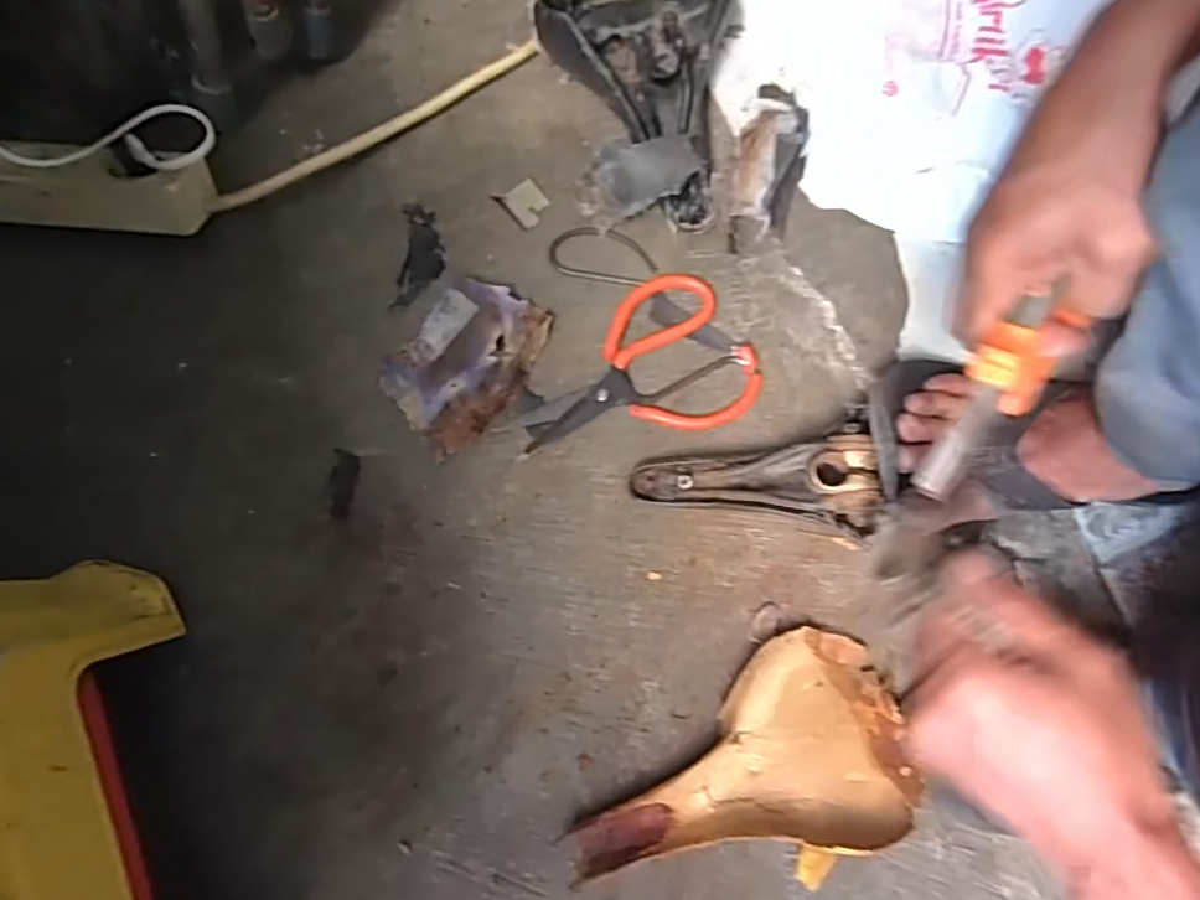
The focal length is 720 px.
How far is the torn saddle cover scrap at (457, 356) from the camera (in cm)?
55.5
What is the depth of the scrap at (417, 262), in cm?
57.7
